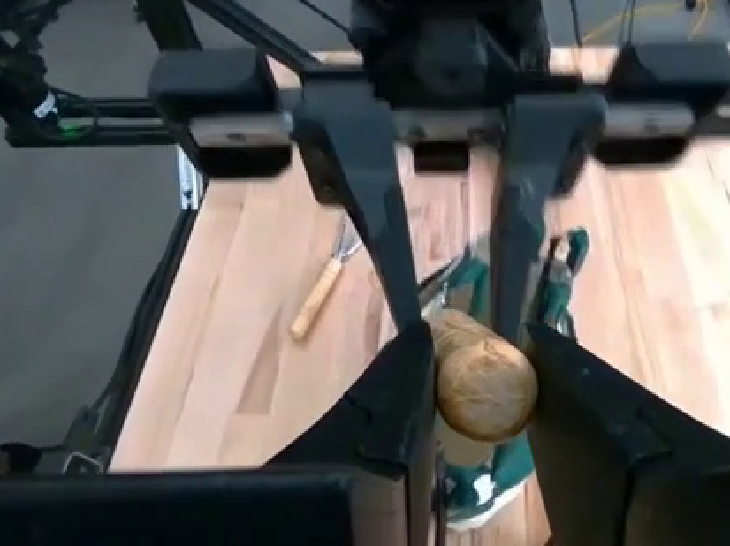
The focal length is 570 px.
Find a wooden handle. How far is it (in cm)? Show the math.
Position in the image: (317, 299)
Opposite edges: (294, 339), (338, 260)
Apparent span = √((338 − 294)² + (339 − 260)²) = 90 px
Real span ≈ 9.6 cm
Depth = focal length × real span ÷ apparent span = 570 × 9.6 ÷ 90 = 60.8 cm
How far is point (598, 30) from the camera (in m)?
2.248
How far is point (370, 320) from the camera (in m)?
0.571
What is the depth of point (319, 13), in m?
2.331
